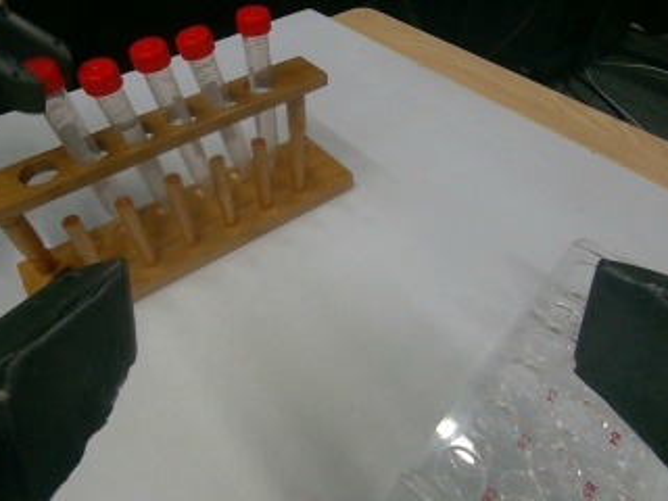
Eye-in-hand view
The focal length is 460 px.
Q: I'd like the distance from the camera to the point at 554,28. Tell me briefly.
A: Roughly 143.1 cm from the viewpoint.
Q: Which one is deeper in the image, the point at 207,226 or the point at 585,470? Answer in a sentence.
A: I'd go with the point at 207,226.
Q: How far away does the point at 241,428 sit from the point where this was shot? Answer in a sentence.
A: Its depth is about 24.1 cm.
